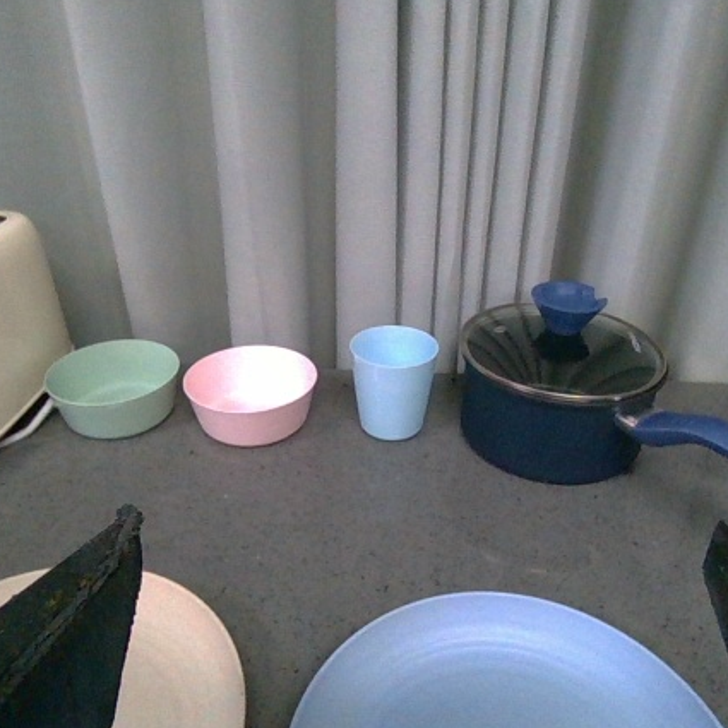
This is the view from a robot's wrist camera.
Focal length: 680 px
**I want to touch the light blue plate at pixel (x=501, y=691). How should I move, in my own frame? In millimetres, please. No need to be exact.**
right: 70 mm / down: 270 mm / forward: 169 mm

